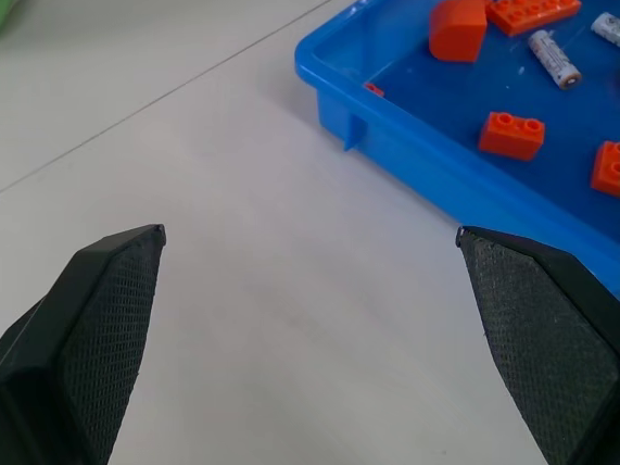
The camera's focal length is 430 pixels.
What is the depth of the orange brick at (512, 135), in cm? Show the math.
Actual size ~ 3.2 cm
Edge pixels: (483, 129), (543, 143)
Size in the image = sqrt((543 - 483)**2 + (143 - 129)**2) = 62 px
Depth = focal length * actual size / size in the image = 430 * 3.2 / 62 = 22.2 cm
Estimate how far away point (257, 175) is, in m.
0.261
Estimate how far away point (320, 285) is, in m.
0.221
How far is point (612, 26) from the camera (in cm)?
28.4
